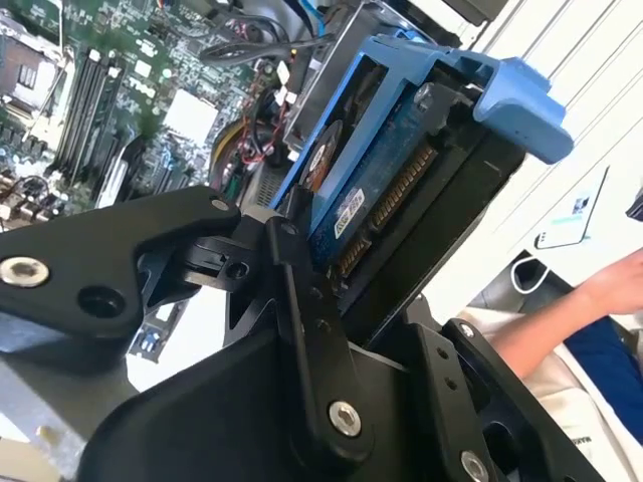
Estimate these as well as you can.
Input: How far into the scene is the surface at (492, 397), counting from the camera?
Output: 9.7 centimetres
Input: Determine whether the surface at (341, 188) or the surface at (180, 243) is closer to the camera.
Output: The surface at (180, 243)
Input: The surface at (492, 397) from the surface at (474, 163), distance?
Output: 5.7 centimetres
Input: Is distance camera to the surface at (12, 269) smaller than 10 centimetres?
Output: Yes
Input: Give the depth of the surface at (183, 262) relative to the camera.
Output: 9.7 centimetres
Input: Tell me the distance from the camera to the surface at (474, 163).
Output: 9.0 centimetres
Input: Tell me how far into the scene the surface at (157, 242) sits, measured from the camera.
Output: 8.2 centimetres
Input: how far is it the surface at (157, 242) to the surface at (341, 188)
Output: 6.4 centimetres
